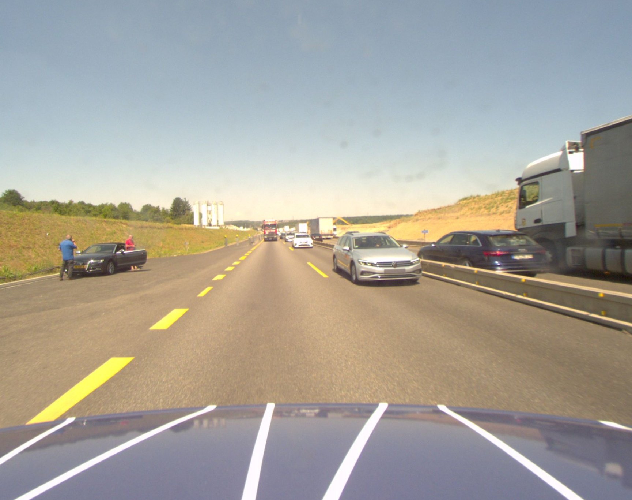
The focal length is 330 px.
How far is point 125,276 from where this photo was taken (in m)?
13.6

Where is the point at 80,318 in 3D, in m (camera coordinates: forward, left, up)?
(6.49, 5.03, -1.47)

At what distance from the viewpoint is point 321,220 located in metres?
59.7

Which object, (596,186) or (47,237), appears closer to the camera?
(596,186)

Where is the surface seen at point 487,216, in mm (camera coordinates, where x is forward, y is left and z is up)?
(67120, -31124, 6357)

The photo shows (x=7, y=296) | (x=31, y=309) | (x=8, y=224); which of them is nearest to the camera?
(x=31, y=309)

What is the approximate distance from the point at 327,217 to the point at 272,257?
38570 mm

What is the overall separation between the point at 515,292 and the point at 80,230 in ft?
82.3

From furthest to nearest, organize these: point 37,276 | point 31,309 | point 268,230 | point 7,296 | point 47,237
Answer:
point 268,230, point 47,237, point 37,276, point 7,296, point 31,309

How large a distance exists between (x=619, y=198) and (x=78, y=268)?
17.3 metres

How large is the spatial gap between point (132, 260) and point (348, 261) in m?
9.97

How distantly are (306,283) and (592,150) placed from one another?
845 cm

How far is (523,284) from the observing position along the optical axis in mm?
7042

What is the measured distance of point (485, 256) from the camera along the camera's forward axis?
935 cm

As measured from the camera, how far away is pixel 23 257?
45.9 feet

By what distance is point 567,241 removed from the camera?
10659mm

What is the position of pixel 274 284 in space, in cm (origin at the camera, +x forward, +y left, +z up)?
(1049, 140, -108)

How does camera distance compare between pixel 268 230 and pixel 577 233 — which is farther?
pixel 268 230

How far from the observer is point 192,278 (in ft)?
40.9

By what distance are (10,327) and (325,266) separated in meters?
11.7

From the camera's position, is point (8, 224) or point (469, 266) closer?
point (469, 266)

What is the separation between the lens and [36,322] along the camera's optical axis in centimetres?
619

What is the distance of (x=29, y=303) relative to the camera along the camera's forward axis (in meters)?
8.22
